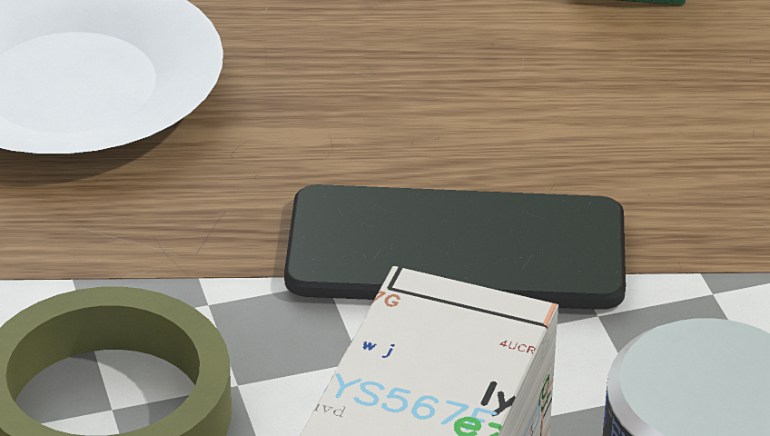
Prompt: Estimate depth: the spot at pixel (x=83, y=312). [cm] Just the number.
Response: 102.0

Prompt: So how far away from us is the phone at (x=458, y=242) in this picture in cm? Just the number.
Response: 107.6

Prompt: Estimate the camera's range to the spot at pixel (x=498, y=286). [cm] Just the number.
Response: 105.4

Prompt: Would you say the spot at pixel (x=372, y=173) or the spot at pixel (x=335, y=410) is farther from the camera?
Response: spot at pixel (x=372, y=173)

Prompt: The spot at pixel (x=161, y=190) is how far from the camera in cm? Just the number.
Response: 111.6

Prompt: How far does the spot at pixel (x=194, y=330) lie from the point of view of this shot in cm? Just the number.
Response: 100.8

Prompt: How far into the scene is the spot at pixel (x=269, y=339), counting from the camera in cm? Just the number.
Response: 104.1

